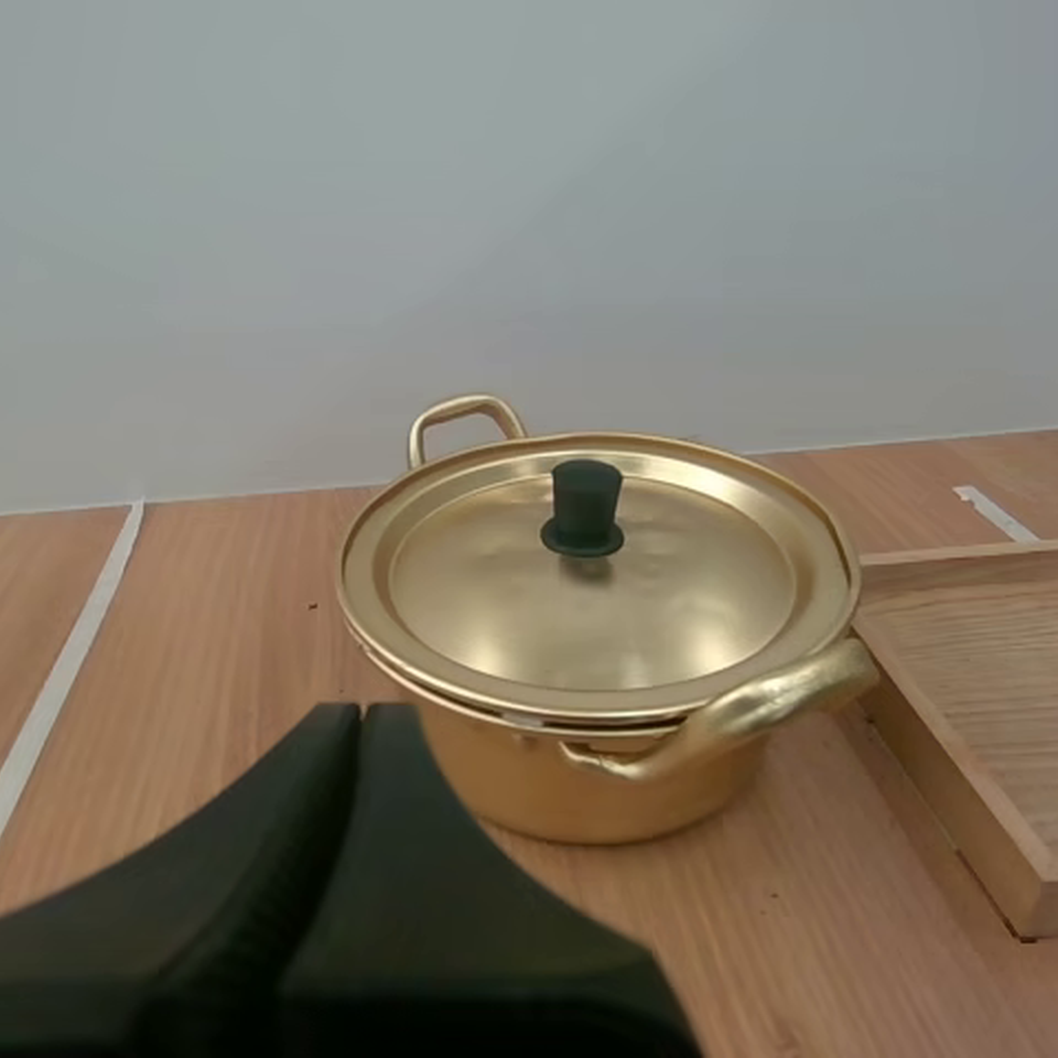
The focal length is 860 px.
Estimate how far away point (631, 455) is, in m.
0.34
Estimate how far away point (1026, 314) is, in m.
0.47
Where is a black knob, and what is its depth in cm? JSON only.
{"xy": [585, 508], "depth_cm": 27.1}
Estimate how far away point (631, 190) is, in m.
0.42
